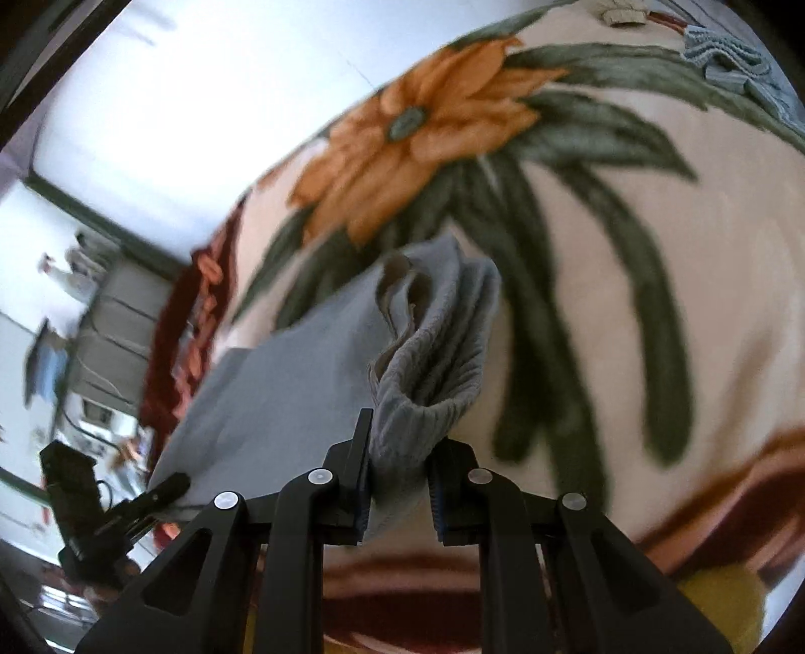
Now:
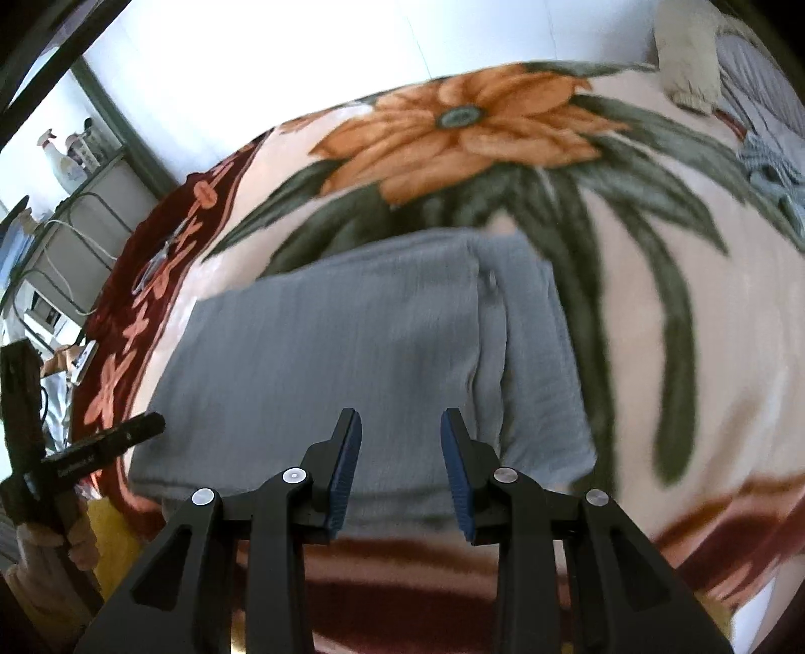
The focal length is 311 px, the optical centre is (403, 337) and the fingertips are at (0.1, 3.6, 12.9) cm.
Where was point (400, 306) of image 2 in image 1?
[366, 336]
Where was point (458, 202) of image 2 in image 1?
[410, 224]
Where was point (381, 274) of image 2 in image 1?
[349, 310]
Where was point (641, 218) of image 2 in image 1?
[589, 175]
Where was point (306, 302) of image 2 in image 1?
[298, 349]
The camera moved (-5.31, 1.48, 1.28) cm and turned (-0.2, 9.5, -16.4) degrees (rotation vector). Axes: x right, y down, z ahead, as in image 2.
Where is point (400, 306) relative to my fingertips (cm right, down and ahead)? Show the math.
In image 1: (366, 336)
Lens distortion: small
Without the rotation = (366, 336) rotated by (0.2, -9.5, 16.4) degrees = (315, 317)
Disparity in x = 315 − 400 = -85 px
Pixels from centre = 315 − 403 = -88 px
Depth = (focal length × move right − pixels from centre × move ahead) / disparity = (311 × (-5.31) − (-88) × 1.28) / (-85) = (-1651.41 − (-112.64)) / (-85) = -1538.77 / (-85) = 18.1 cm
Right of the camera = (x − centre x) × depth / focal length = (400 − 403) × 18.1 / 311 = -0.2 cm
Down from the camera = (y − centre y) × depth / focal length = (306 − 337) × 18.1 / 311 = -1.8 cm
From the fingertips = (right, down, depth) − fingertips = (-0.2, -1.8, 18.1) − (0.1, 3.6, 12.9) = (-0.3, -5.4, 5.2) cm
Is that point where the fingertips would close? no
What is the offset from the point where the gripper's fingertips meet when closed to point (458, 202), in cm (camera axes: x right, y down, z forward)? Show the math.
In image 1: (410, 224)
Lens distortion: small
Without the rotation = (410, 224) rotated by (0.2, -9.5, 16.4) degrees = (391, 222)
Disparity in x = 391 − 458 = -67 px
Pixels from centre = 391 − 403 = -12 px
Depth = (focal length × move right − pixels from centre × move ahead) / disparity = (311 × (-5.31) − (-12) × 1.28) / (-67) = (-1651.41 − (-15.36)) / (-67) = -1636.05 / (-67) = 24.4 cm
Right of the camera ≈ 4.7 cm
Down from the camera ≈ -11.5 cm
From the fingertips = (right, down, depth) − fingertips = (4.7, -11.5, 24.4) − (0.1, 3.6, 12.9) = (4.6, -15.1, 11.5) cm
Is that point where the fingertips would close? no
